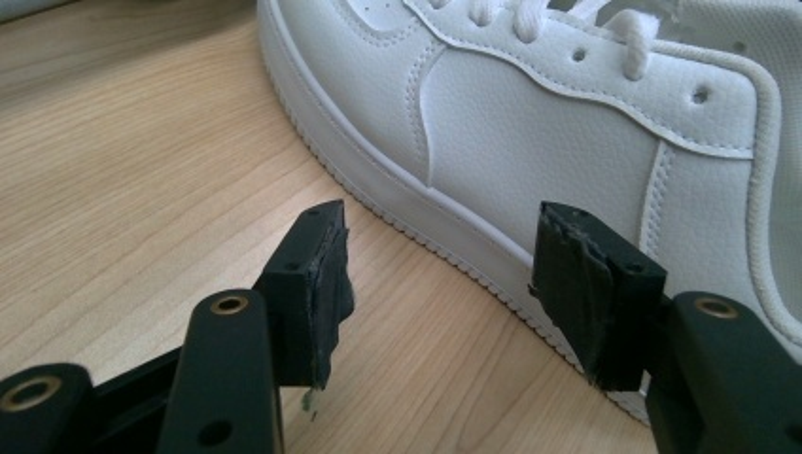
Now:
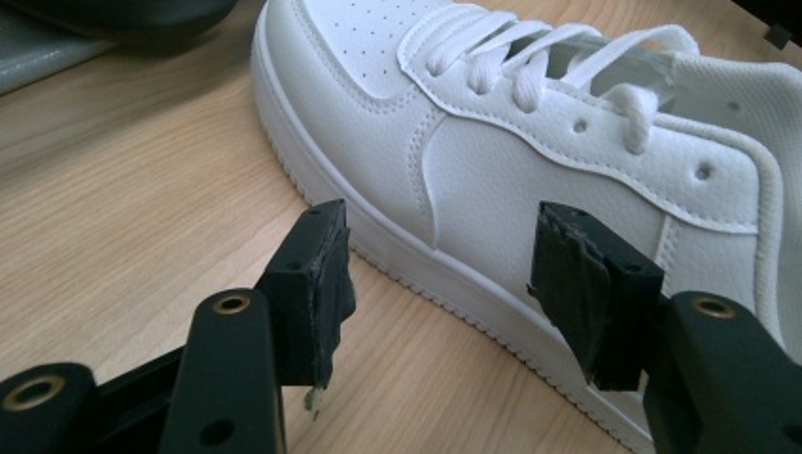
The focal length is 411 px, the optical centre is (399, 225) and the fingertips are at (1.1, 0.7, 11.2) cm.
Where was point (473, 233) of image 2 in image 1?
[467, 168]
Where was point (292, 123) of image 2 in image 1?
[293, 60]
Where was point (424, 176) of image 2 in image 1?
[421, 109]
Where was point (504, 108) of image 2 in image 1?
[503, 39]
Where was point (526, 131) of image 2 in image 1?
[525, 61]
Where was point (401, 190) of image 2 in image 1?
[398, 123]
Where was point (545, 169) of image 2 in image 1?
[542, 99]
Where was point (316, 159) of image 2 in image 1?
[316, 95]
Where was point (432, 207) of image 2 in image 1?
[427, 141]
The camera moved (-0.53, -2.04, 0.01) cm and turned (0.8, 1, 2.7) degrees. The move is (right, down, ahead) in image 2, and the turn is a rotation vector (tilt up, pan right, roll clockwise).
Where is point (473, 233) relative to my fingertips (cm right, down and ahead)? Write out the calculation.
Same point in image 1: (467, 168)
Lens distortion: small
Without the rotation = (467, 168) rotated by (-0.8, -1, -2.7) degrees = (457, 171)
Disparity in y = 171 - 233 = -62 px
Pixels from centre = 171 - 225 = -54 px
Depth = (focal length × move down - pixels from centre × move ahead) / disparity = (411 × (-2.04) - (-54) × 0.01) / (-62) = (-838.44 - (-0.54)) / (-62) = -837.9 / (-62) = 13.5 cm
Right of the camera = (x - centre x) × depth / focal length = (473 - 399) × 13.5 / 411 = 2.4 cm
Down from the camera = (y - centre y) × depth / focal length = (233 - 225) × 13.5 / 411 = 0.3 cm
Offset = (right, down, depth) - fingertips = (2.4, 0.3, 13.5) - (1.1, 0.7, 11.2) = (1.3, -0.4, 2.3) cm
Is that point where the fingertips would close? no
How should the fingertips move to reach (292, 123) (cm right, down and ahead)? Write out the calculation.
Same point in image 1: (293, 60)
Lens distortion: small
Without the rotation = (293, 60) rotated by (-0.8, -1, -2.7) degrees = (278, 71)
Disparity in y = 71 - 123 = -52 px
Pixels from centre = 71 - 225 = -154 px
Depth = (focal length × move down - pixels from centre × move ahead) / disparity = (411 × (-2.04) - (-154) × 0.01) / (-52) = (-838.44 - (-1.54)) / (-52) = -836.9 / (-52) = 16.1 cm
Right of the camera = (x - centre x) × depth / focal length = (292 - 399) × 16.1 / 411 = -4.2 cm
Down from the camera = (y - centre y) × depth / focal length = (123 - 225) × 16.1 / 411 = -4.0 cm
Offset = (right, down, depth) - fingertips = (-4.2, -4.0, 16.1) - (1.1, 0.7, 11.2) = (-5.3, -4.7, 4.9) cm
Is that point where the fingertips would close? no
